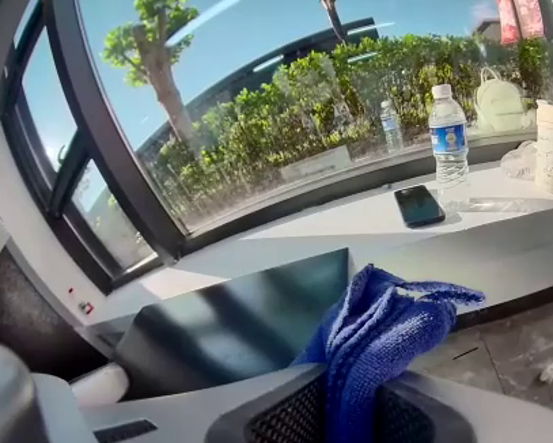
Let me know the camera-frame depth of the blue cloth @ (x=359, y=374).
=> About 6.7 cm from the camera.
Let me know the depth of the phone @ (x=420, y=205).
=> About 36.1 cm from the camera.
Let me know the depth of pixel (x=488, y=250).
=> About 25.3 cm from the camera.
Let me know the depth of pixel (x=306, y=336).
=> About 14.3 cm from the camera.
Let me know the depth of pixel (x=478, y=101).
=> About 46.6 cm from the camera.
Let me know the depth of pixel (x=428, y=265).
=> About 31.2 cm from the camera.
